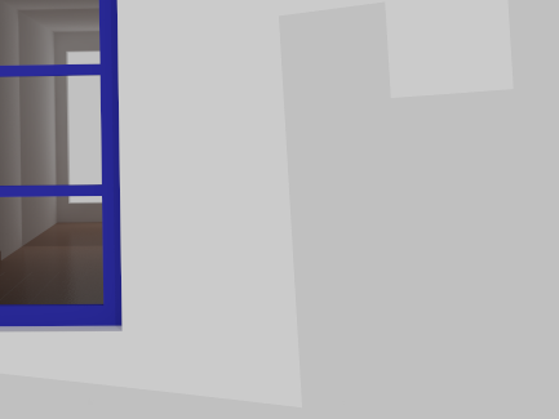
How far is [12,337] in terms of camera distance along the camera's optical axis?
3080 millimetres

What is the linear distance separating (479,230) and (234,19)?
0.86 metres

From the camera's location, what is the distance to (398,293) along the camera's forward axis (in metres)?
3.14

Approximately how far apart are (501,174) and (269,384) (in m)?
0.84

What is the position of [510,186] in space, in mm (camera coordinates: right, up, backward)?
(608, 64, -3138)

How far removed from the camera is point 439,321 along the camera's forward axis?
3.15m

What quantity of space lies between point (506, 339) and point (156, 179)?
1024 millimetres

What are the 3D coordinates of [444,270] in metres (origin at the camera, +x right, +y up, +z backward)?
(0.44, -0.16, -3.14)

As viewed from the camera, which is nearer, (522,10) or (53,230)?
(522,10)

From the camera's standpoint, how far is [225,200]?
122 inches

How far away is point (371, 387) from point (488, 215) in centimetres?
56

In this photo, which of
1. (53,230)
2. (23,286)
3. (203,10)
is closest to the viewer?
(203,10)

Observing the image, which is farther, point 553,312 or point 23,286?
point 23,286

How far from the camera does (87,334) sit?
10.1 feet

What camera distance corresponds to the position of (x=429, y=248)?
3136 millimetres

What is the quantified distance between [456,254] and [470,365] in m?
0.30

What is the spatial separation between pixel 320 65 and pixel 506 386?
0.99m

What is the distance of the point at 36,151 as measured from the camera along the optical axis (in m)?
13.0

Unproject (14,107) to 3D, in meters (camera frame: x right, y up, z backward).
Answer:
(-2.70, 1.04, -11.49)

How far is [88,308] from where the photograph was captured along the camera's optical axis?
10.4 feet

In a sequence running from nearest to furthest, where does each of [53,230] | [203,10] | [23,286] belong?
[203,10]
[23,286]
[53,230]

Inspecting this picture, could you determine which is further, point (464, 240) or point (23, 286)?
point (23, 286)

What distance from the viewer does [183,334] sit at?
10.2 ft
